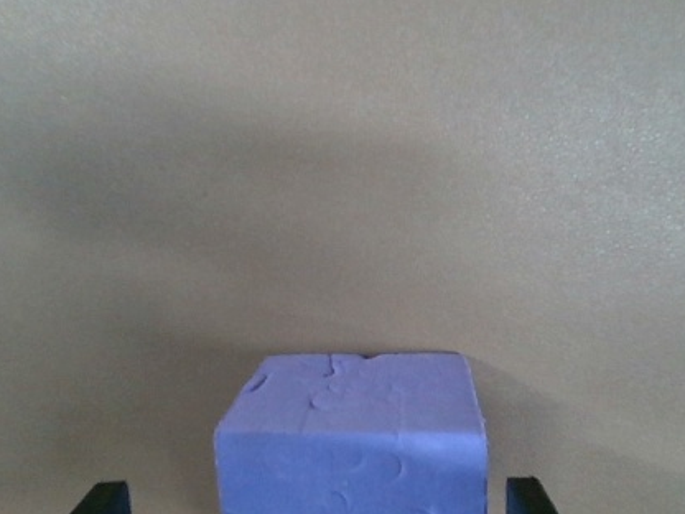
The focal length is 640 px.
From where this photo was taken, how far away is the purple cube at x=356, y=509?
Looks like 5.3 in.

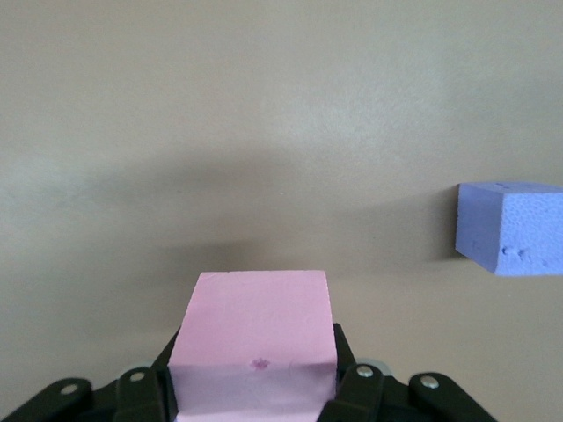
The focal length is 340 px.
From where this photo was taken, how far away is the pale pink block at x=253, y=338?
Looks like 4.9 in.

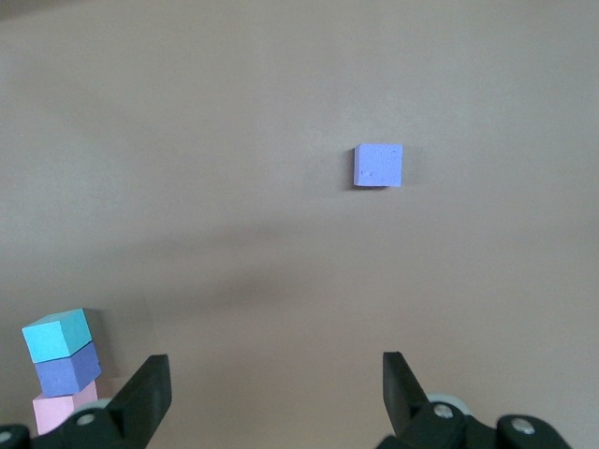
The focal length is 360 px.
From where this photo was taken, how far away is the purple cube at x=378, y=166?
Looks like 20.1 in.

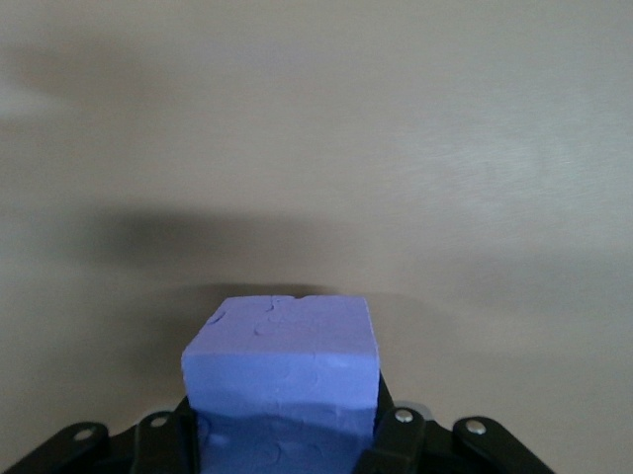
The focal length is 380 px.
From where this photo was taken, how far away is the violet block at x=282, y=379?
Looks like 4.5 in.

